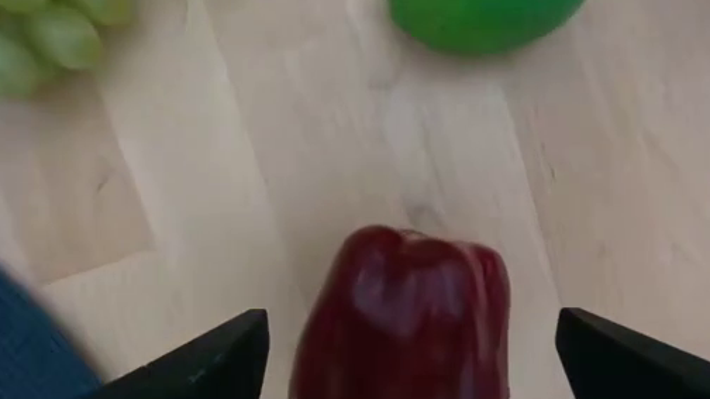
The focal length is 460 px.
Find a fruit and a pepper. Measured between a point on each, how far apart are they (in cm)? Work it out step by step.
Fruit: at (465, 21), depth ≈ 13.4 cm
Pepper: at (399, 392), depth ≈ 12.5 cm
Difference across the image ≈ 10.8 cm
Depth difference = 13.4 − 12.5 = 0.9 cm
Distance = √(difference across the image² + depth difference²) = √(10.8² + 0.9²) = 10.8 cm
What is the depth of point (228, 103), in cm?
17.0
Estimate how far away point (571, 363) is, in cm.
10.0
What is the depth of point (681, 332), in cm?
18.6
